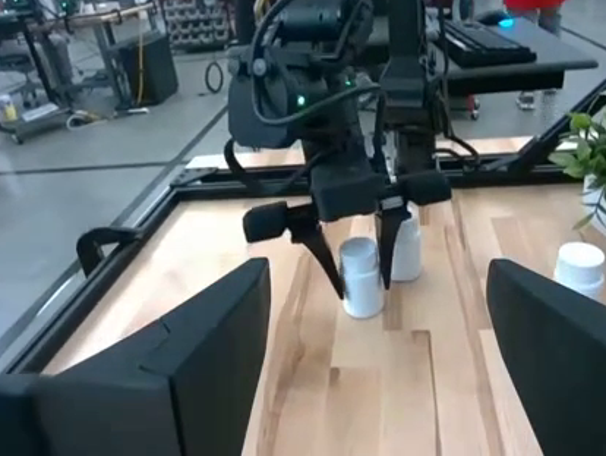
the standing pill bottle near (363, 276) along-axis offset from the gripper tips:
29.5 cm
